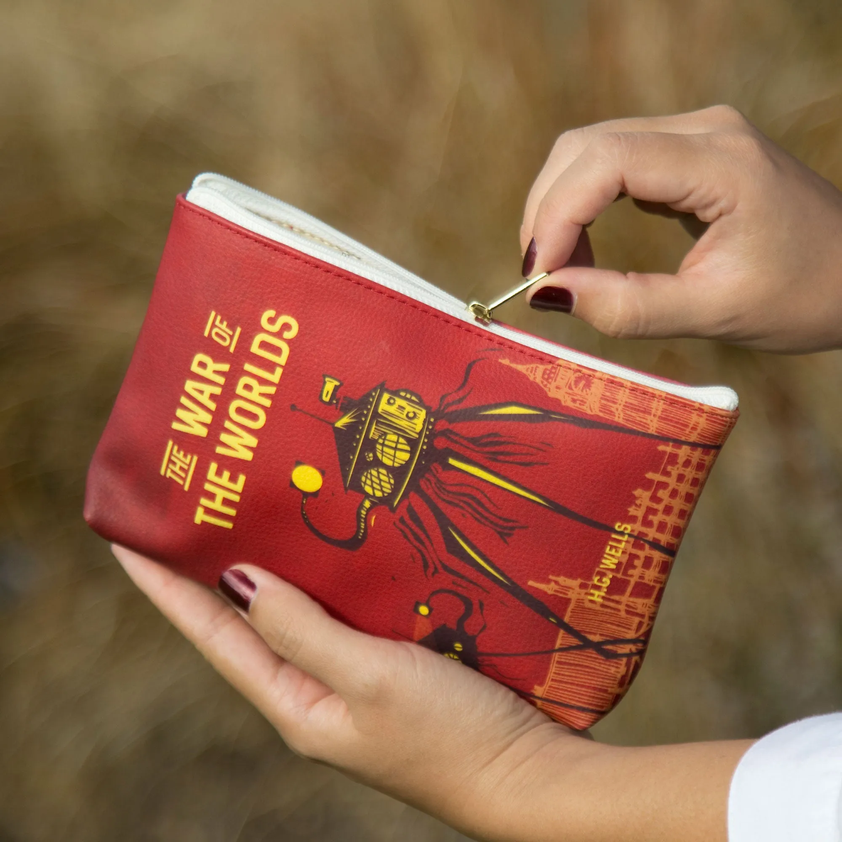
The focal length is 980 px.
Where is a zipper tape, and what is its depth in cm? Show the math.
Pixel: (396, 278)
Edge pixels: (190, 189), (733, 408)
Span in pixels = sqrt((733 - 190)^2 + (408 - 189)^2) = 585 px
Actual span: about 20.6 cm
Distance from the camera = focal length * actual span / span in pixels = 980 * 20.6 / 585 = 34.5 cm
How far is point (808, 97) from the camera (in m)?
0.505
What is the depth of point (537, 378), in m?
0.340
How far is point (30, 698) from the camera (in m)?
0.474
